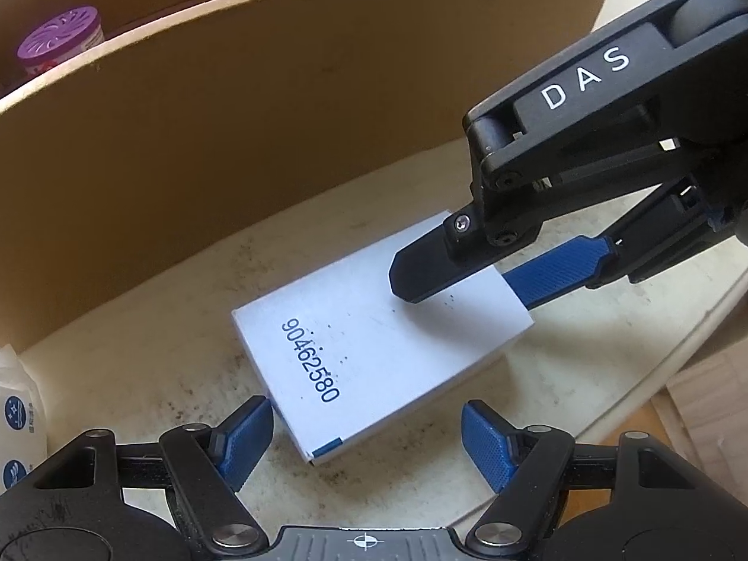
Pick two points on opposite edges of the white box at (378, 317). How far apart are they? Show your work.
Physical size ≈ 5.2 cm
Edges: (345, 257), (422, 398)
Apparent size = sqrt((422 - 345)^2 + (398 - 257)^2) = 161 px
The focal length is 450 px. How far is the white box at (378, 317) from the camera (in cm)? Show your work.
Distance from the camera = focal length * physical size / apparent size = 450 * 5.2 / 161 = 14.5 cm
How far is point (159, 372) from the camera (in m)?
0.168
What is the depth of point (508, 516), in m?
0.067
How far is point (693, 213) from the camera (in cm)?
12.0
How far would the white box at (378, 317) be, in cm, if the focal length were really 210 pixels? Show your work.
Distance from the camera = focal length * physical size / apparent size = 210 * 5.2 / 161 = 6.8 cm
